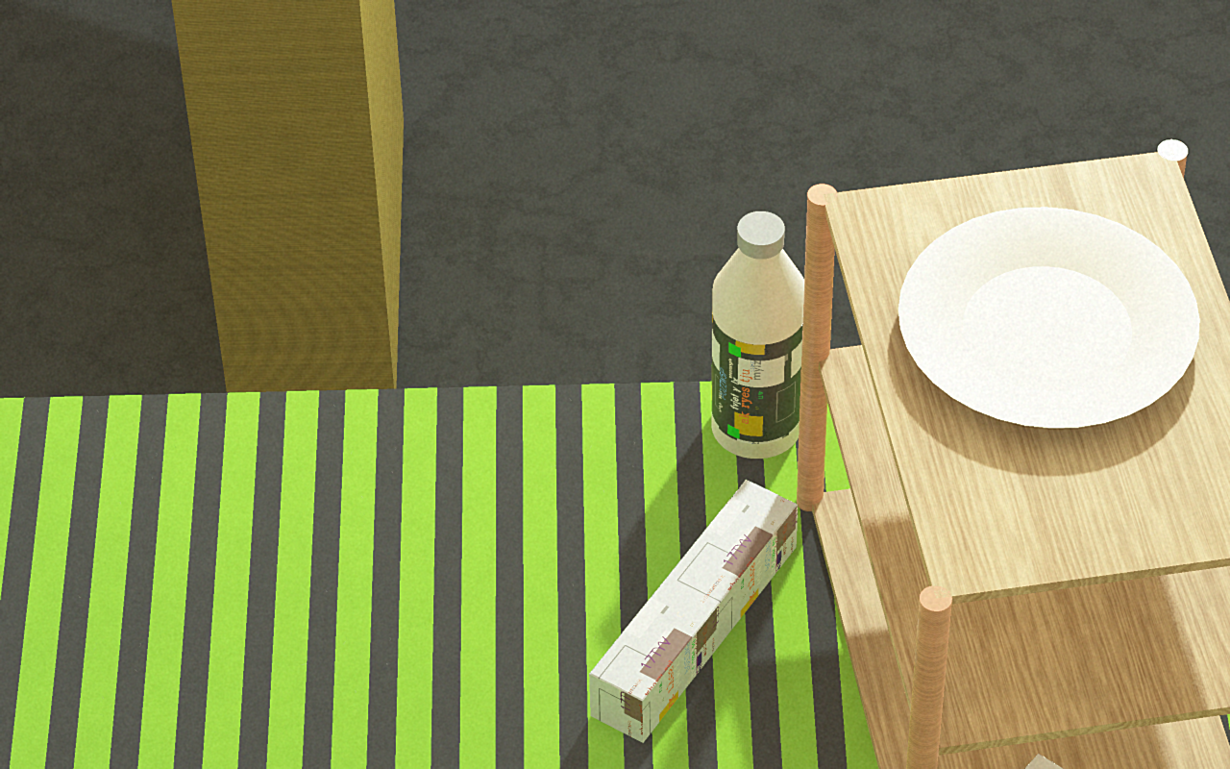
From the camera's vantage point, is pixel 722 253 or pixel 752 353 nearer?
pixel 752 353

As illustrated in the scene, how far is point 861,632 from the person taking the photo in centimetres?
234.0

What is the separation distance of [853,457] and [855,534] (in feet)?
0.50

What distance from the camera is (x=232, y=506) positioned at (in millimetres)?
2426

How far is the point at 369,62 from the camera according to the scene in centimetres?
325.3

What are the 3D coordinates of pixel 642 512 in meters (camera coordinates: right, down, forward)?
(0.018, 0.085, 2.418)

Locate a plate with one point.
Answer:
(1048, 317)

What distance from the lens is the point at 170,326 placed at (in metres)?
3.62

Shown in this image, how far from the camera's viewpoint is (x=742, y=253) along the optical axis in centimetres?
233.5

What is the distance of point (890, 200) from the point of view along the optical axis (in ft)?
7.22

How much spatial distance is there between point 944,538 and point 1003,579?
42mm

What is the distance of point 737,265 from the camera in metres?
2.34

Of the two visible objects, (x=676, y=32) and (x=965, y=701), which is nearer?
(x=965, y=701)

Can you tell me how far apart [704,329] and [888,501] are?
1.38 meters

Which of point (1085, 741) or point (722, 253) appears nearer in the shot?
point (1085, 741)

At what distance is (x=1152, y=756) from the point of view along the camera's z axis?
2.27 meters

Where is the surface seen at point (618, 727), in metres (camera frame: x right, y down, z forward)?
(0.002, 0.216, 2.297)

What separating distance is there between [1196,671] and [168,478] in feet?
2.35
